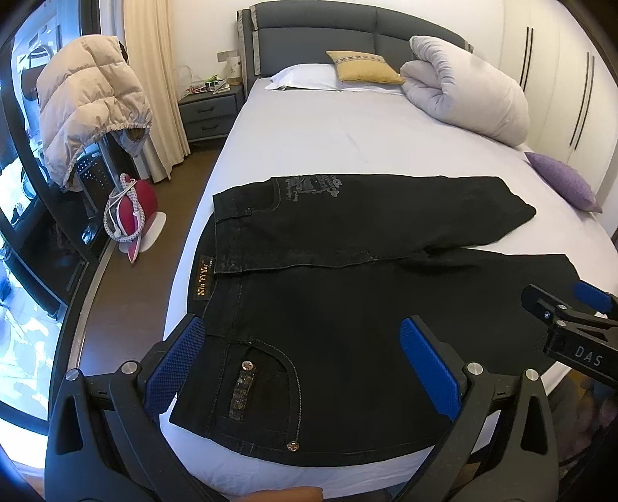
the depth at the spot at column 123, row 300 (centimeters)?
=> 91.5cm
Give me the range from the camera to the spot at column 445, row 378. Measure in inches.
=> 2.5in
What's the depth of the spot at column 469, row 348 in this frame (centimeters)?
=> 23.3cm
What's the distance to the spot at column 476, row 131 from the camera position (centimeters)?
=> 81.5cm
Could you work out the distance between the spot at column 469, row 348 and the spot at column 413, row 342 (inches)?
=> 8.9in
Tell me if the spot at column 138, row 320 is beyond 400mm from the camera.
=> yes
